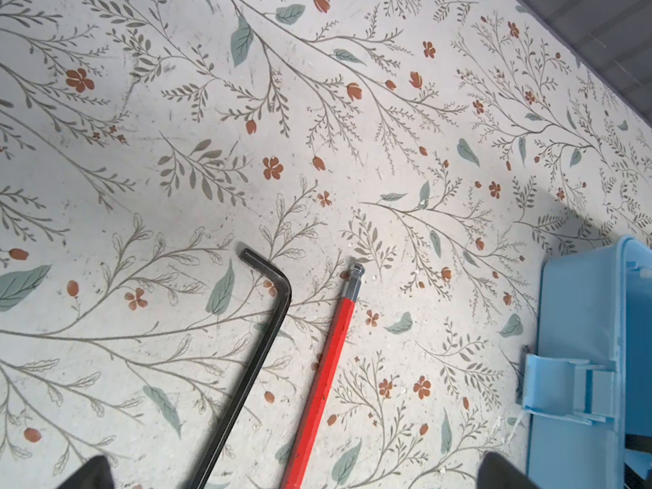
Which is the more faraway one, pixel x=122, y=307 or pixel x=585, y=76? pixel x=585, y=76
Determine whether pixel x=201, y=421 is positioned at a distance of less than 520 mm from the camera. yes
Work out which of pixel x=66, y=299 and pixel x=425, y=114 is closer to the camera. pixel x=66, y=299
Which has the larger depth value, pixel x=516, y=361 or pixel x=176, y=17? pixel x=516, y=361
